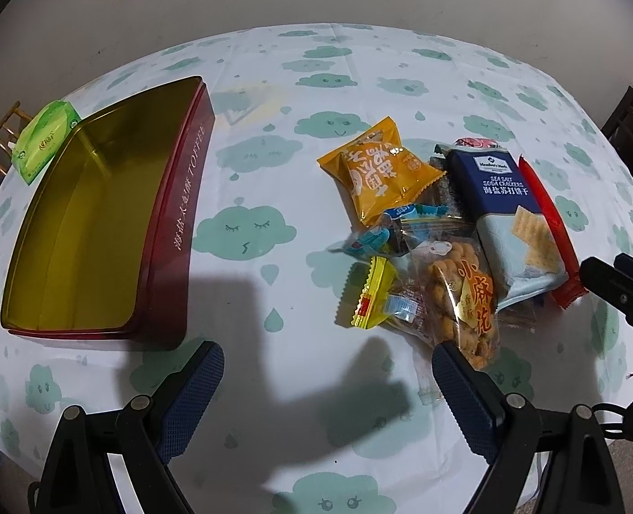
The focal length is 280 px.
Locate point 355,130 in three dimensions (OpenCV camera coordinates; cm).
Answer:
(3.4, -11.4, 22.9)

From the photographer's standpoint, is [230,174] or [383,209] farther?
[230,174]

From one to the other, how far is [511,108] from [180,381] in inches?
17.62

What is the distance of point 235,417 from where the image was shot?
13.1cm

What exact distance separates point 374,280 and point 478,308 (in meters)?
0.057

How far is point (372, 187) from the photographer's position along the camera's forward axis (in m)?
0.177

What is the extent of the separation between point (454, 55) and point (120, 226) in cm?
54.1

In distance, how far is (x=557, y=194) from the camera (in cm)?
20.3

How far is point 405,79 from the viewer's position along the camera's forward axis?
0.923 ft

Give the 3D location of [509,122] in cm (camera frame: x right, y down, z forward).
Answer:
(23.8, -17.1, 25.3)

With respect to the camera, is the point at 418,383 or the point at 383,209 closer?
the point at 418,383

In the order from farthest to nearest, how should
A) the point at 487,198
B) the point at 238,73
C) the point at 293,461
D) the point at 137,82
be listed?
the point at 137,82 > the point at 238,73 > the point at 487,198 > the point at 293,461

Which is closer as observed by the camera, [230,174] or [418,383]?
[418,383]

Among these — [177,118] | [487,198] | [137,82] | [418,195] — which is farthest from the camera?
[137,82]

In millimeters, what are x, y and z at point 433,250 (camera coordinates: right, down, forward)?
(59, -4, 132)

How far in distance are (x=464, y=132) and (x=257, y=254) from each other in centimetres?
23.5

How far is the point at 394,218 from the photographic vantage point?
149 millimetres

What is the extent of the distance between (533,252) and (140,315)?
20.9cm

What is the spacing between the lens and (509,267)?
120 millimetres

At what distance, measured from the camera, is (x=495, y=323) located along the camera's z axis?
122 mm

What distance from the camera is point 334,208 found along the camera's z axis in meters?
0.190

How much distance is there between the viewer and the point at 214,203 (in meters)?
0.194

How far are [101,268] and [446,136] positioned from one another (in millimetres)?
329
